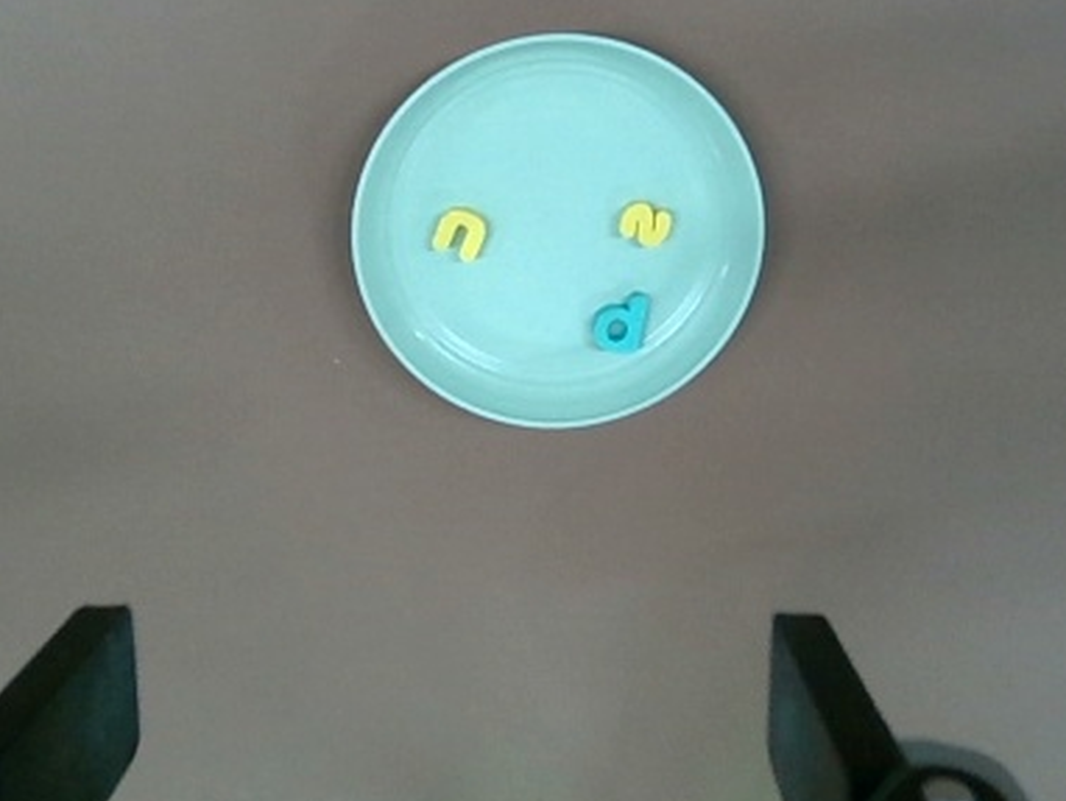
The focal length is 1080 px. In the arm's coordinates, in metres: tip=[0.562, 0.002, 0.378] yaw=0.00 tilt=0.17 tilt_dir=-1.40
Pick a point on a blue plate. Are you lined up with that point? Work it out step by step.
Blue plate: pixel (562, 196)
Where the gripper would land: (480, 152)
Gap right in the picture ≈ 0.040 m
Gap up in the picture ≈ -0.023 m
Picture right, in the arm's axes = (cos(yaw), sin(yaw)) = (cos(0.00), sin(0.00)) = (1.000, 0.000)
Picture up, in the arm's axes = (-sin(yaw), cos(yaw)) = (0.000, 1.000)
Move = gap right × picture right + gap up × picture up = 0.040 × (1.000, 0.000) + (-0.023) × (0.000, 1.000) = (0.040, -0.023) m
New position = tip + move = (0.562, 0.002) + (0.040, -0.023) = (0.602, -0.021) m
Distance to move = √(0.040² + (-0.023)²) = 0.046 m
Lined up (within 0.02 m)? 0.046 ≥ 0.02, so no
